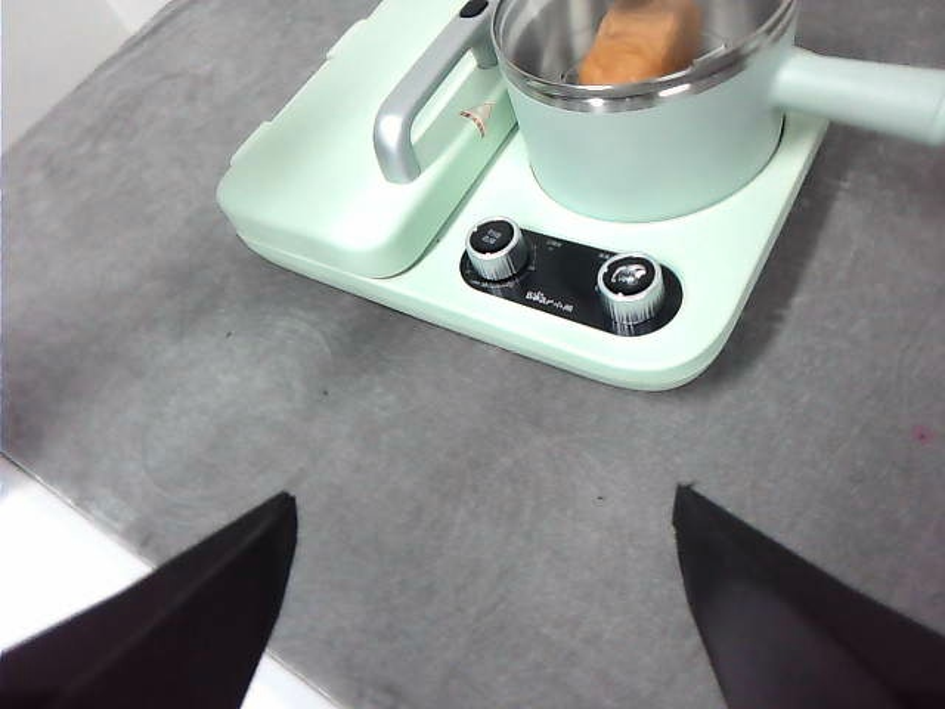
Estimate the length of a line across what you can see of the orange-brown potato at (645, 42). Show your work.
Actual size ≈ 6.0 cm
Opposite edges: (592, 42), (700, 42)
Apparent size = 700 - 592 = 108 px
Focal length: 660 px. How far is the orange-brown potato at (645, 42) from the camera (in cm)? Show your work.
Depth = focal length * actual size / apparent size = 660 * 6.0 / 108 = 36.7 cm
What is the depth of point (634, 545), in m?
0.343
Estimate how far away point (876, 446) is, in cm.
33.8
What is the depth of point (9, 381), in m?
0.535
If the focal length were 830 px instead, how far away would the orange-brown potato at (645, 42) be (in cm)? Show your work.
Depth = focal length * actual size / apparent size = 830 * 6.0 / 108 = 46.1 cm
